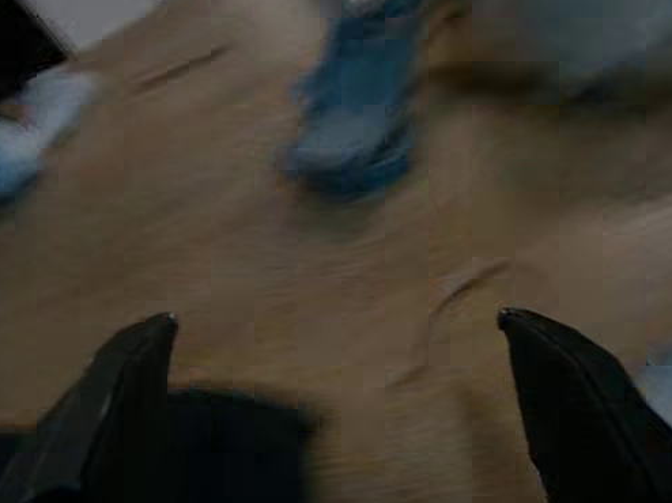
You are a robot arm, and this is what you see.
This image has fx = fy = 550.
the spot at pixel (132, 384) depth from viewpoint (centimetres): 7.9
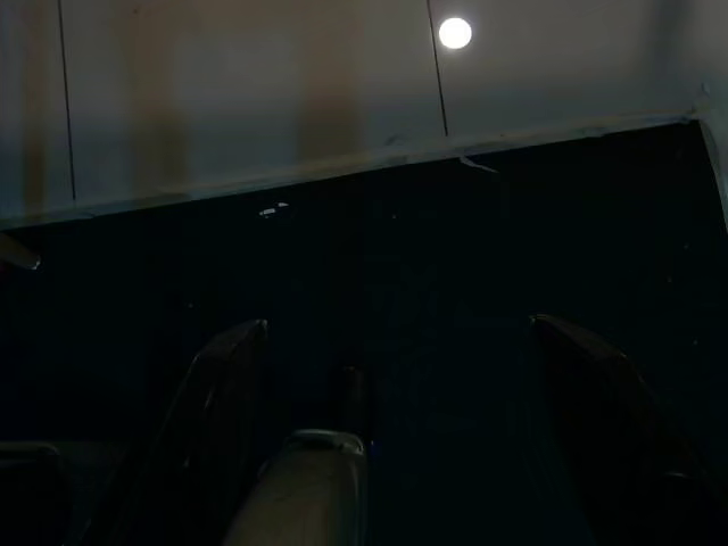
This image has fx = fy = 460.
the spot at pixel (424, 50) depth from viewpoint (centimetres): 72.9
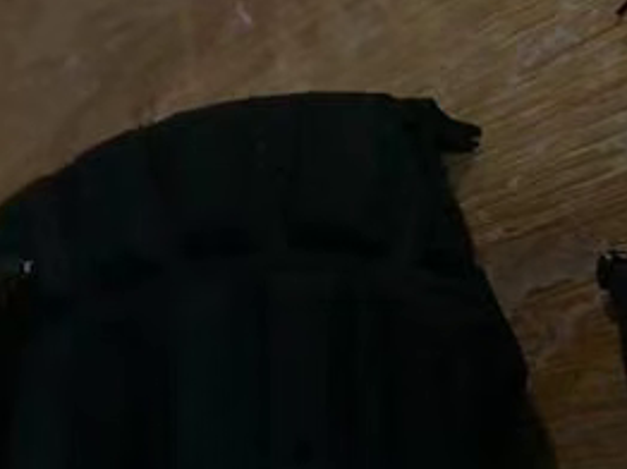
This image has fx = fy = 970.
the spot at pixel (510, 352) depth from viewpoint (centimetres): 11.5
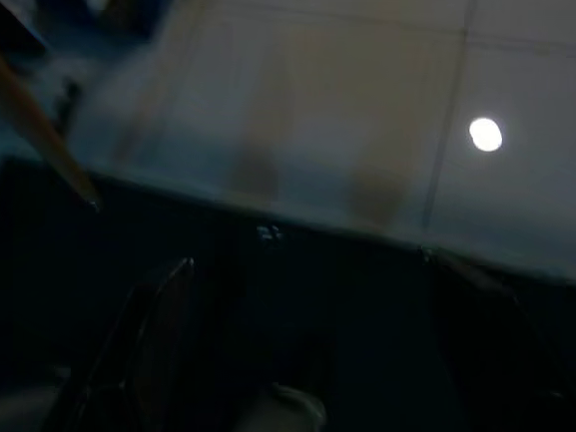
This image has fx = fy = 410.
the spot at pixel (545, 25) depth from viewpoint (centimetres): 84.5
